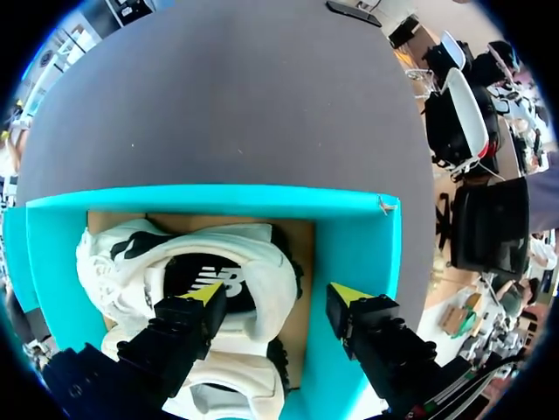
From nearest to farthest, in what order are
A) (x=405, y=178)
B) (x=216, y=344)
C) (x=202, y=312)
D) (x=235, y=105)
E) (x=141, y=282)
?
(x=202, y=312)
(x=141, y=282)
(x=216, y=344)
(x=235, y=105)
(x=405, y=178)

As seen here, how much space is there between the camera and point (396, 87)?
236mm

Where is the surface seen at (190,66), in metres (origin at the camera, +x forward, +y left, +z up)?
(0.204, 0.142, 0.240)

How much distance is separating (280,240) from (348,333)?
143mm

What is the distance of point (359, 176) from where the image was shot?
0.730 ft

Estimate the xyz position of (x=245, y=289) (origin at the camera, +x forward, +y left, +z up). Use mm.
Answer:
(157, 29, -68)

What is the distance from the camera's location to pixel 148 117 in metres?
0.198

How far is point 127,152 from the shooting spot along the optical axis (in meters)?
0.195

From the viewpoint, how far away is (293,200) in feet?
0.243

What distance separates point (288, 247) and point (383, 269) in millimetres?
134

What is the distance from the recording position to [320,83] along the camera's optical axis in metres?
0.221

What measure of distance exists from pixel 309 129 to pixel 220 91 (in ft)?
0.449

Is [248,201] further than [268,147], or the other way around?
[268,147]

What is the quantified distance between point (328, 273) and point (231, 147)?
0.581 ft

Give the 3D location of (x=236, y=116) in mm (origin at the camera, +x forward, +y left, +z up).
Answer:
(210, 53, 125)

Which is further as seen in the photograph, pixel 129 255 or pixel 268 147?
pixel 268 147

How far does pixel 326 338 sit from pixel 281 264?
103 mm

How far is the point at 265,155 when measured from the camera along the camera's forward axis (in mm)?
212

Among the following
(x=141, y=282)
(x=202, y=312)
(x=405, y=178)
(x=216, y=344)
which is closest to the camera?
(x=202, y=312)

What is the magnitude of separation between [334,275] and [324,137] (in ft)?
0.551

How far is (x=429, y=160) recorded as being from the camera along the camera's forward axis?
238mm

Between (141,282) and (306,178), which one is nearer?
(141,282)

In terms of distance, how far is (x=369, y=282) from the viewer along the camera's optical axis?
0.092 metres
